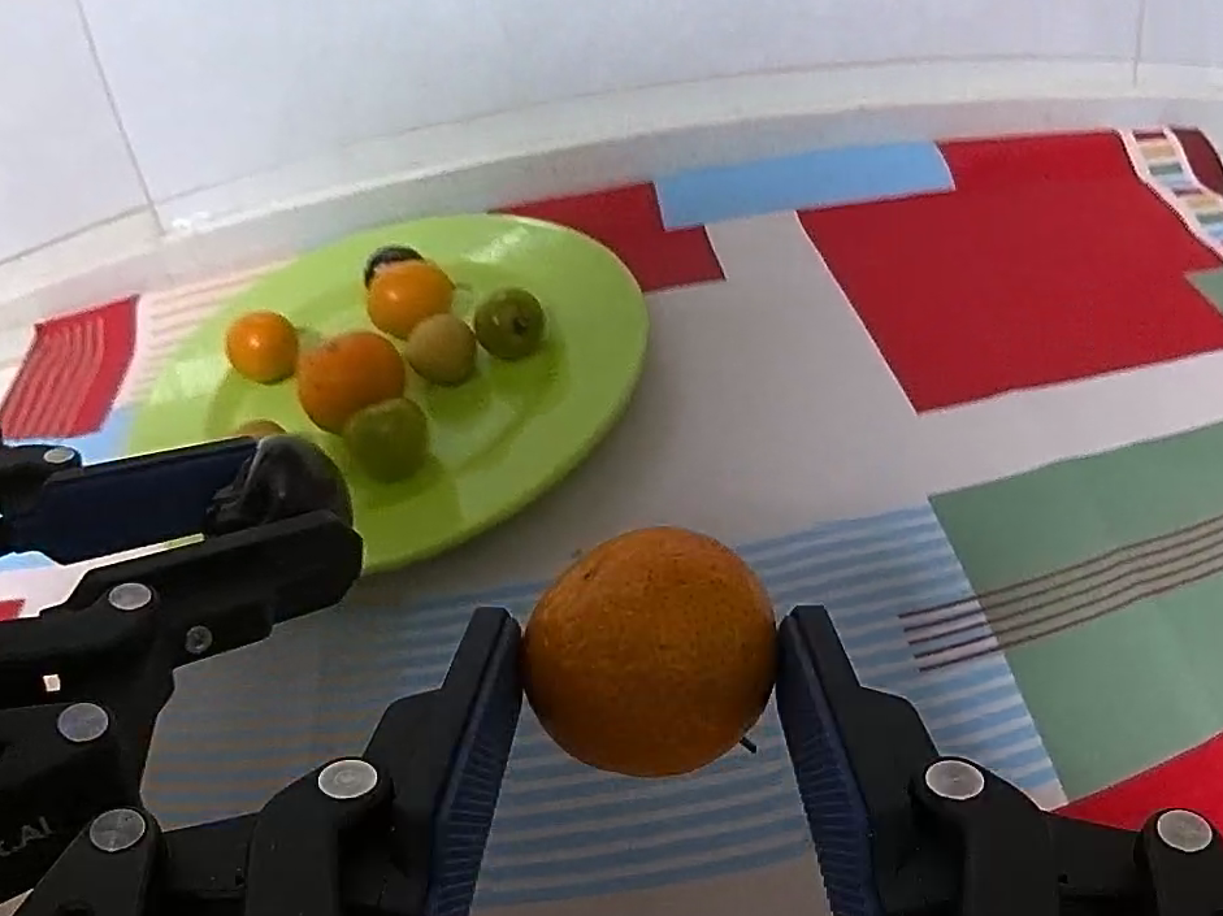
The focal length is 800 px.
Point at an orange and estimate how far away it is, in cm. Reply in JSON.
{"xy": [647, 647], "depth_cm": 10.7}
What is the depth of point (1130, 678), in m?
0.185
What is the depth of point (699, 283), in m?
0.349
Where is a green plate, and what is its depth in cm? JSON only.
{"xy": [517, 425], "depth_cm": 27.8}
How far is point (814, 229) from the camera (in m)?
0.371
